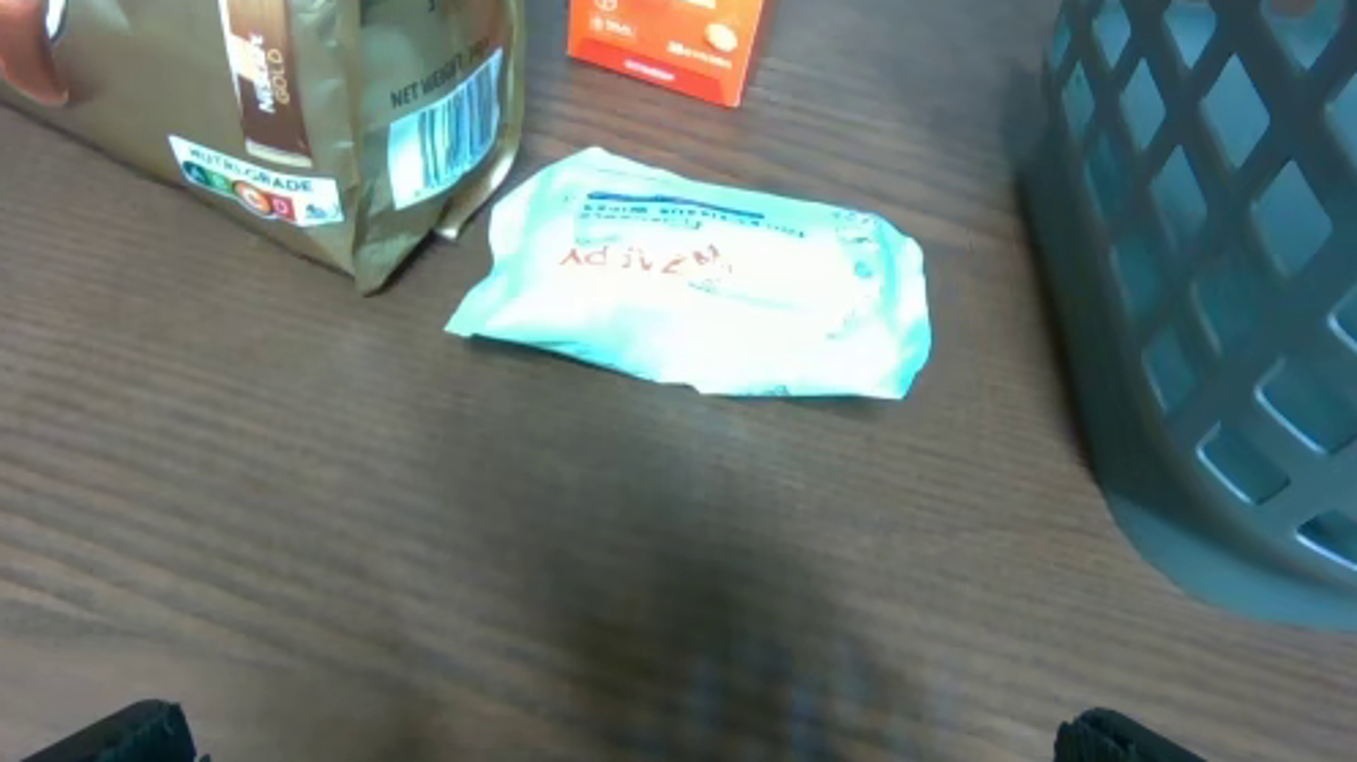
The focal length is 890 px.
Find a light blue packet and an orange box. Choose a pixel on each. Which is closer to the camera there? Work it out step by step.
Light blue packet: at (730, 290), depth ≈ 23.4 cm
Orange box: at (667, 4), depth ≈ 30.1 cm
Comparison: 23.4 < 30.1
Answer: light blue packet
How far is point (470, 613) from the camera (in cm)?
20.6
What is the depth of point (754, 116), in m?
0.327
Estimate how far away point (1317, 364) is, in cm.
16.2
